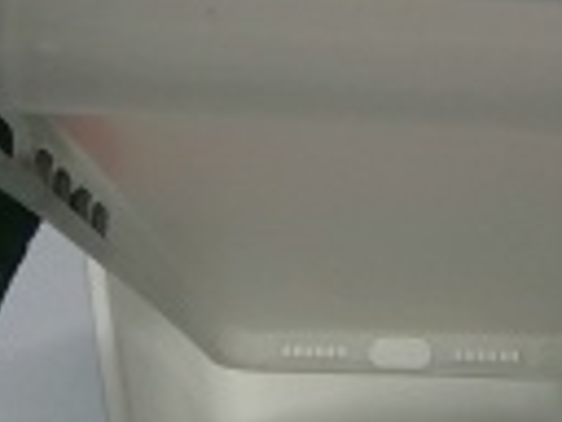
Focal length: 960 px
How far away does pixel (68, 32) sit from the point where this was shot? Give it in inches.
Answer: 2.5
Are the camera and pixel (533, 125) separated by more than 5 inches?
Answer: No.
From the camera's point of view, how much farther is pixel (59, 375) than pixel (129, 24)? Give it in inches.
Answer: 7.6
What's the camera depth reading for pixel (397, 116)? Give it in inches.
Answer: 2.5
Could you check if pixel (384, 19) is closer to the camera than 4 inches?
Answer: Yes.
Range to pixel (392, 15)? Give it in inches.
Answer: 2.4
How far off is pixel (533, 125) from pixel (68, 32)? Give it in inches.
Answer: 1.2
